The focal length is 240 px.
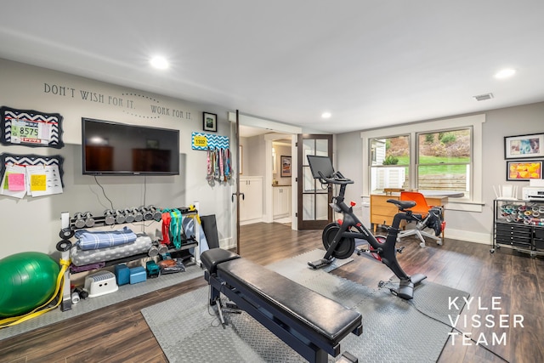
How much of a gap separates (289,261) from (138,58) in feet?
9.64

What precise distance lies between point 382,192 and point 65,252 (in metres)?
5.50

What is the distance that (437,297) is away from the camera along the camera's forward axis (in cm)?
238

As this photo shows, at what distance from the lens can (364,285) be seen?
2666 millimetres

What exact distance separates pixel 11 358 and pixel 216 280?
54.0 inches

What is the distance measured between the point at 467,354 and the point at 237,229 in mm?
2717

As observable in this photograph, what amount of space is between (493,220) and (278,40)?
4338 mm

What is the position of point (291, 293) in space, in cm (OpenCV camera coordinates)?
(12, 69, 151)

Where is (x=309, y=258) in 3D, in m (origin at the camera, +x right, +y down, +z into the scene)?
(0.55, 1.12, 3.51)

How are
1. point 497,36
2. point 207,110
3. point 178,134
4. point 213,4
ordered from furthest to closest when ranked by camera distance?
point 207,110 > point 178,134 > point 497,36 > point 213,4

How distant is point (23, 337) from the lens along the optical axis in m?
1.82

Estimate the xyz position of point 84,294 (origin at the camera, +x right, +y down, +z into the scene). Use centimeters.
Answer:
(-183, 110, 238)

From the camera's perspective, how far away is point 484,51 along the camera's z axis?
2152 mm

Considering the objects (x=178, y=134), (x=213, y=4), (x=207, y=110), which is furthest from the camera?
(x=207, y=110)

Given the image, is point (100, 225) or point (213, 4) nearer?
point (213, 4)

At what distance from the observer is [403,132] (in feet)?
16.8

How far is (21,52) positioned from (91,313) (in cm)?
237

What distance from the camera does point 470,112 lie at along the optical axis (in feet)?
13.9

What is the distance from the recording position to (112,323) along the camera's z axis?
78.7 inches

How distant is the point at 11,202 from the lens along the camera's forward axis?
7.55 ft

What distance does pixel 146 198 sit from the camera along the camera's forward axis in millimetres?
3145

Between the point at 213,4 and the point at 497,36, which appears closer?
the point at 213,4

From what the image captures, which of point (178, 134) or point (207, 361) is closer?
point (207, 361)
